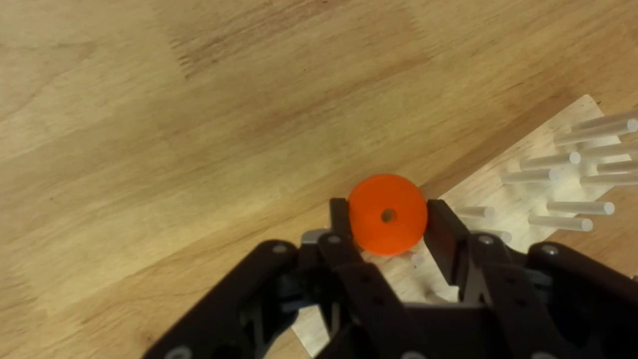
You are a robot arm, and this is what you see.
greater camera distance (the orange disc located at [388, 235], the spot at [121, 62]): the spot at [121, 62]
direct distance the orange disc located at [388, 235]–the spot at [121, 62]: 16.0 cm
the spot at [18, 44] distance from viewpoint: 18.2 cm
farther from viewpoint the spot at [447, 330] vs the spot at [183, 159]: the spot at [183, 159]
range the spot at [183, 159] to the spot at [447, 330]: 15.2 cm
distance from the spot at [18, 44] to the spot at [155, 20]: 6.6 cm
